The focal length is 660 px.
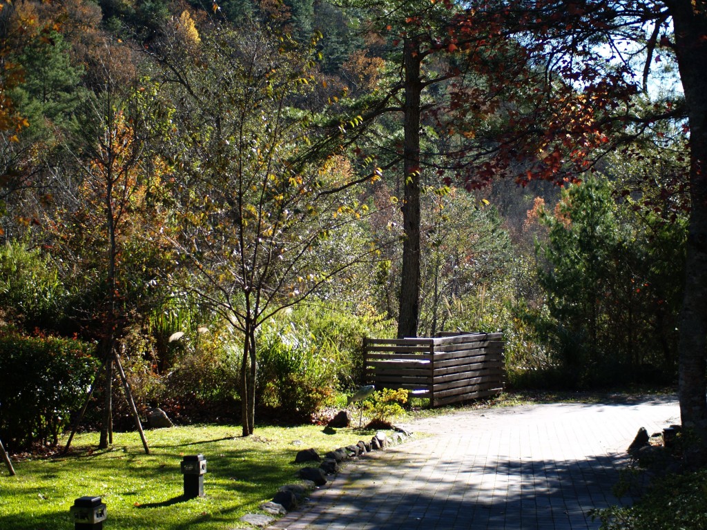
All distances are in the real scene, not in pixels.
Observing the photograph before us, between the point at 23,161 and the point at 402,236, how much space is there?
15995 millimetres

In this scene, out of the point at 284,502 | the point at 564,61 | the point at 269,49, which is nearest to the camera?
the point at 284,502

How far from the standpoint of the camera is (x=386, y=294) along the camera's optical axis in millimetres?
21234

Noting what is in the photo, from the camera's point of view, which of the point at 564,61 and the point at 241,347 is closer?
the point at 564,61

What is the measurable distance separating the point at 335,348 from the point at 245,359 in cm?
461

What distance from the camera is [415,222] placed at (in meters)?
14.5

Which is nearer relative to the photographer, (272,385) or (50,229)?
(272,385)

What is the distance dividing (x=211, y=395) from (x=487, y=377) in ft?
20.6

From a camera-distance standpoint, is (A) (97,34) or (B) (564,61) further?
(A) (97,34)

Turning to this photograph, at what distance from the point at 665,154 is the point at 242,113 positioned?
26.3 feet

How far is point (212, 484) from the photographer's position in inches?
251

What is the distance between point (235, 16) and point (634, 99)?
27619mm

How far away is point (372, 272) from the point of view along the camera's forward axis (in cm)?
1959

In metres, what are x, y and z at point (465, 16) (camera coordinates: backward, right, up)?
(-7.80, 1.31, 2.93)

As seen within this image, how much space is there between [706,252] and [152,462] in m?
6.27

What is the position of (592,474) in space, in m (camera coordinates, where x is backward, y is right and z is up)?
(-7.30, 2.63, -2.31)

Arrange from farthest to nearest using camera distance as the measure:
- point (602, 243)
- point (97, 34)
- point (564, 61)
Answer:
point (97, 34), point (602, 243), point (564, 61)

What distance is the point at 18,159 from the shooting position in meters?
18.5

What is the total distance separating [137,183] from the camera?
956 centimetres

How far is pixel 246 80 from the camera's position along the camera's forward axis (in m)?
8.70

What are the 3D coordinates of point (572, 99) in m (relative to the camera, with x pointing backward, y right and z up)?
(-8.34, 2.75, 2.09)

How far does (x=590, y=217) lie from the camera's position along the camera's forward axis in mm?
16922

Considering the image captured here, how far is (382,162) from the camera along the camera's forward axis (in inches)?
643
